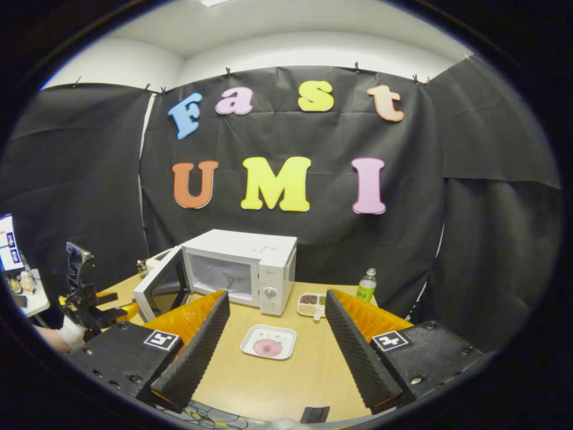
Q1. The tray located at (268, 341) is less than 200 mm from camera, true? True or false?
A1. False

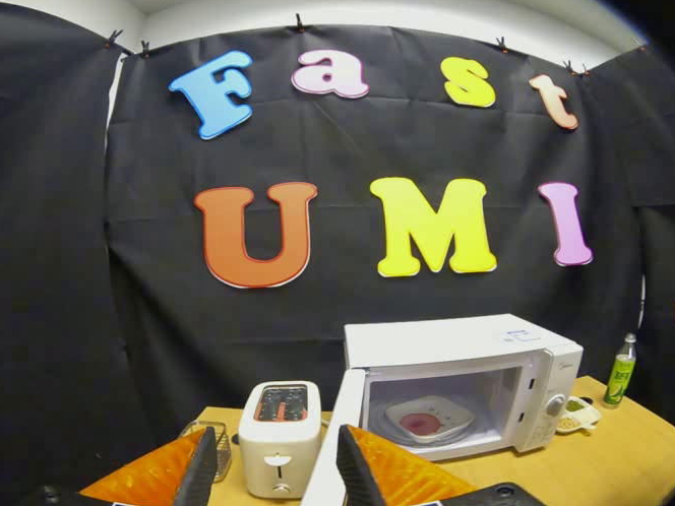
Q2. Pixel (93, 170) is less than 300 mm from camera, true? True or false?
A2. False

